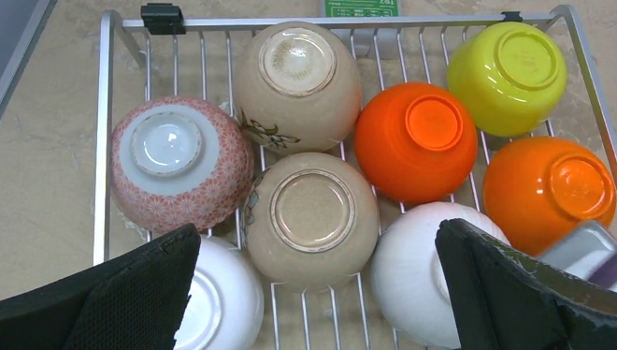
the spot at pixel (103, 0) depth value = 16.9 inches.
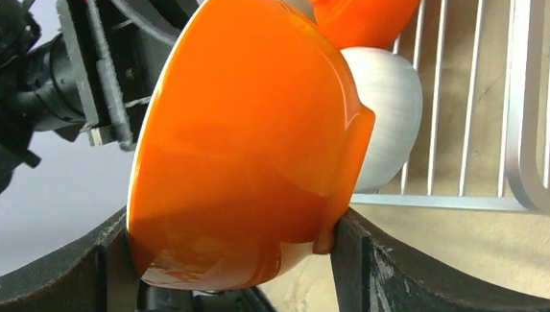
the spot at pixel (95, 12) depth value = 8.0 inches.
